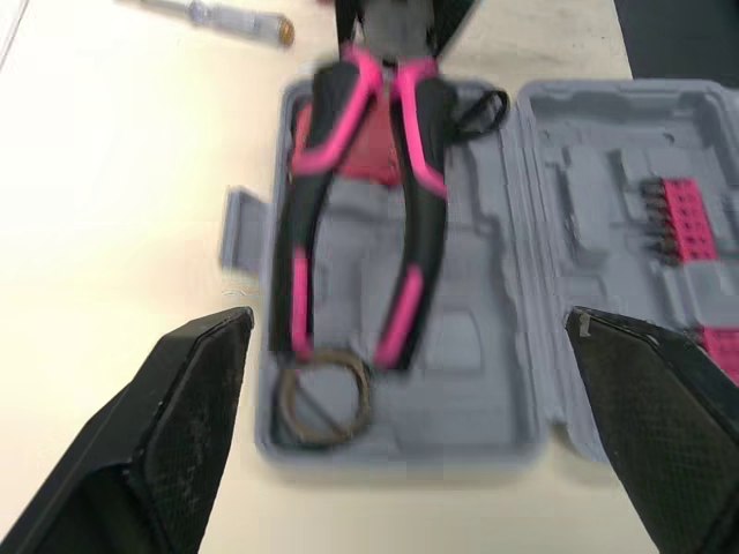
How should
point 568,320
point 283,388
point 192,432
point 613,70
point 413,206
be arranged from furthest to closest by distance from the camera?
point 613,70
point 283,388
point 413,206
point 568,320
point 192,432

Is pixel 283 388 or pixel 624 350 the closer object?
pixel 624 350

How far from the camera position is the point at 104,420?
6.0 centimetres

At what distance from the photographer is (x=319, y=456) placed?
18.3 centimetres

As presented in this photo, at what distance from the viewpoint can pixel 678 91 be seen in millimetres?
241

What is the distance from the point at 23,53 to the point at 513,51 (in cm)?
32.2

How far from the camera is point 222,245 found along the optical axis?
199mm

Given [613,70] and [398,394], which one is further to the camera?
[613,70]

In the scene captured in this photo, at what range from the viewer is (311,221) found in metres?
0.130

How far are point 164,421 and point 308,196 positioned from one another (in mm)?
85

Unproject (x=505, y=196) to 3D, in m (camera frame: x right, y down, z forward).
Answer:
(0.068, -0.041, 0.229)

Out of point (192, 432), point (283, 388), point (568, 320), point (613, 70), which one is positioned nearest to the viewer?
point (192, 432)

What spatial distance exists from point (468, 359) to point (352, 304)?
0.192 ft

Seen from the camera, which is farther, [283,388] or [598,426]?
[283,388]

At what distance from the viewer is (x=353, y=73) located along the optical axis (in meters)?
0.138

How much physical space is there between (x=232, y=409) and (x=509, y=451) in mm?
139

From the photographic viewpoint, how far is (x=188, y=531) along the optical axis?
0.066m

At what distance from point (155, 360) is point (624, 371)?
0.260 ft

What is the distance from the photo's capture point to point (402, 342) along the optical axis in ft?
0.408

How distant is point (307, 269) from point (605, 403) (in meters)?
0.078

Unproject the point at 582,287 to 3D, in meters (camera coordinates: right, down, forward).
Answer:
(0.100, 0.005, 0.213)

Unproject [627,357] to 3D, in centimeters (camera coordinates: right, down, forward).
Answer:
(4.5, 1.4, 7.9)

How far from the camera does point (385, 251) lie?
0.221 metres
